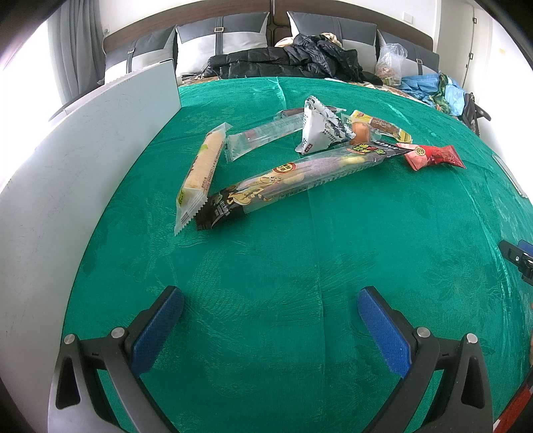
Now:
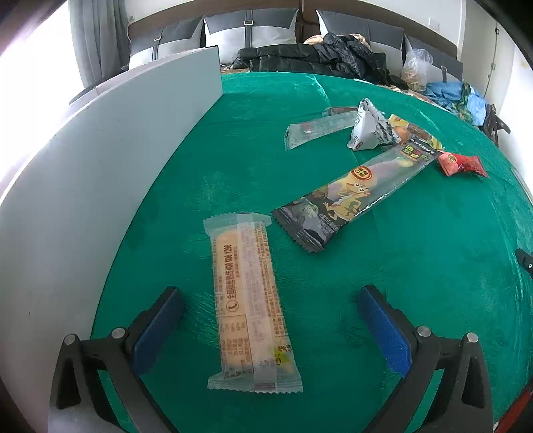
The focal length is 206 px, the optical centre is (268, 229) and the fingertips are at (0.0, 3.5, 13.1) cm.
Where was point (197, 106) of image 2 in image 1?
[151, 124]
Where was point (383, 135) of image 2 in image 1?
[334, 133]
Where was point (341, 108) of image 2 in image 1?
[293, 110]
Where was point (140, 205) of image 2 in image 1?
[95, 230]
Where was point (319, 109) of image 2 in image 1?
[272, 114]
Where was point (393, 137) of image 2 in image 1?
[346, 133]
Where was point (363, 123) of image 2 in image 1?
[311, 123]
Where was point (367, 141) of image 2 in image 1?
[316, 142]
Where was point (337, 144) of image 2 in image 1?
[285, 150]
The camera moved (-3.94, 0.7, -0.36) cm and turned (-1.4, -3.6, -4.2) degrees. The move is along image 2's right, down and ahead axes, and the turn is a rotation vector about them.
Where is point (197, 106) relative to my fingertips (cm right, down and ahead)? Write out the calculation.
Same point in image 1: (151, 124)
Lens distortion: too large to triangulate
Depth ≈ 22.6 cm
Right of the camera ≈ -9.5 cm
Down from the camera ≈ -16.3 cm
Offset = (right, down, depth) - fingertips = (-9.5, -16.3, 22.6) - (0.0, 3.5, 13.1) = (-9.5, -19.8, 9.5) cm
If I closed now, would that point be between the fingertips? no
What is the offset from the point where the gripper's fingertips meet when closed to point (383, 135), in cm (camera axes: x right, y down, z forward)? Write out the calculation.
Same point in image 1: (334, 133)
Lens distortion: too large to triangulate
Depth ≈ 18.1 cm
Right of the camera ≈ 12.5 cm
Down from the camera ≈ -10.2 cm
Offset = (right, down, depth) - fingertips = (12.5, -10.2, 18.1) - (0.0, 3.5, 13.1) = (12.5, -13.7, 5.0) cm
If I closed now, would that point be between the fingertips? no
